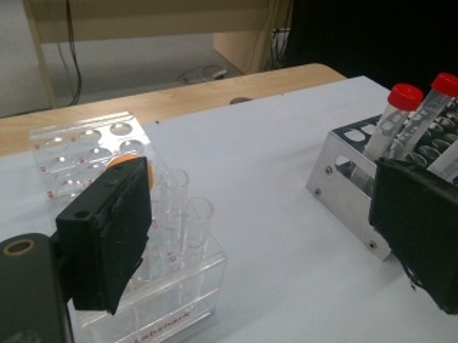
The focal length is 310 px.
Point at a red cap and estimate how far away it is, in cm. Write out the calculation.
Location: (404, 97)
Opposite edges: (391, 90), (419, 104)
Apparent size = sqrt((419 - 391)**2 + (104 - 90)**2) = 31 px
Physical size ~ 2.1 cm
Distance = focal length * physical size / apparent size = 310 * 2.1 / 31 = 21.0 cm
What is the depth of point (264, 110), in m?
0.428
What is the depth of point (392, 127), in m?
0.238
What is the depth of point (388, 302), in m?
0.244
